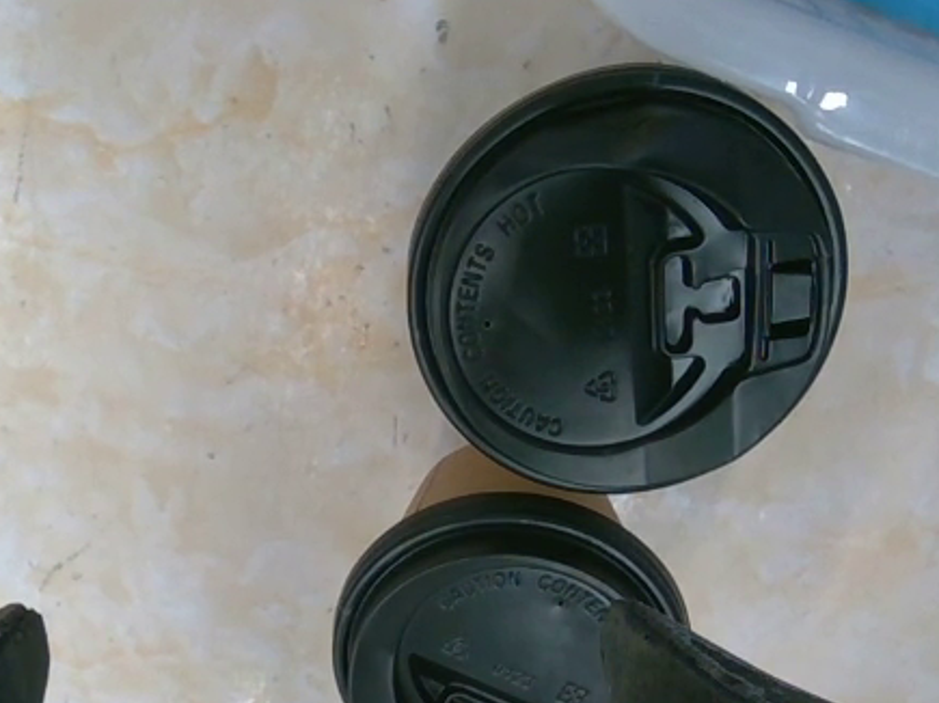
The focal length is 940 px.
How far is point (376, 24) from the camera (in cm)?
26.4
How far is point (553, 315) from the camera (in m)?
0.191
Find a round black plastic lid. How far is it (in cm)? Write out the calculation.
Position in the image: (631, 268)
Edges: (411, 278), (845, 278)
Size in the image = 845 - 411 = 434 px
Physical size: about 8.5 cm
Depth = focal length * physical size / size in the image = 940 * 8.5 / 434 = 18.4 cm
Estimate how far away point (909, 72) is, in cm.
16.0
